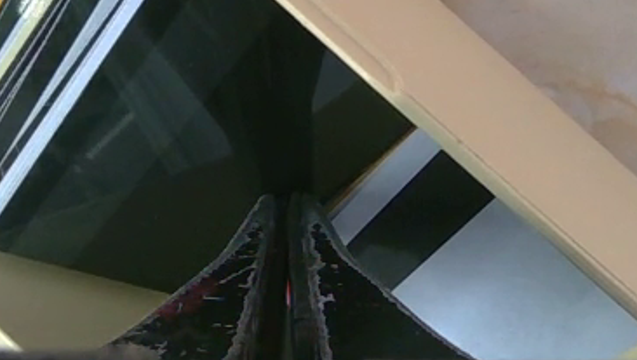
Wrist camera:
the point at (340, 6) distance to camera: 0.10 m
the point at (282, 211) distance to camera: 0.13 m
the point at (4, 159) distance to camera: 0.14 m
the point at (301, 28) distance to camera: 0.12 m
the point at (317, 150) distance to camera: 0.13 m
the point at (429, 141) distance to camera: 0.13 m
